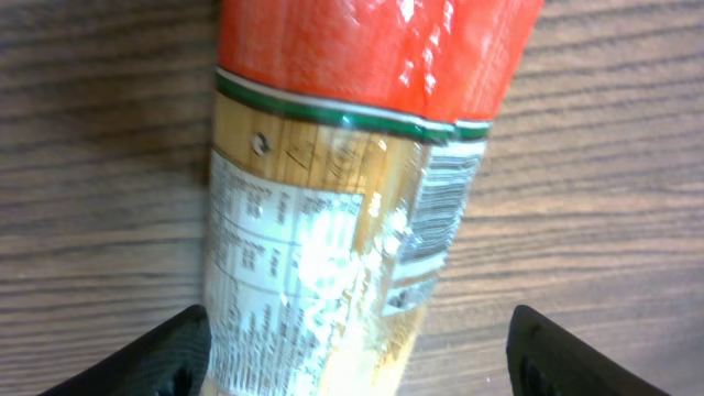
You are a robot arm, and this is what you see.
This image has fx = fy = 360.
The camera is 116 millimeters above the work surface.
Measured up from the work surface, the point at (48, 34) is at 0 millimeters.
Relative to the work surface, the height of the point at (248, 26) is 33 millimeters.
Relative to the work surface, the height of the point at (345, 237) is 40 millimeters.
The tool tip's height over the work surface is 47 millimeters.
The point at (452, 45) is 38 millimeters above the work surface.
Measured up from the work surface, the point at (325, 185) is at 39 millimeters.
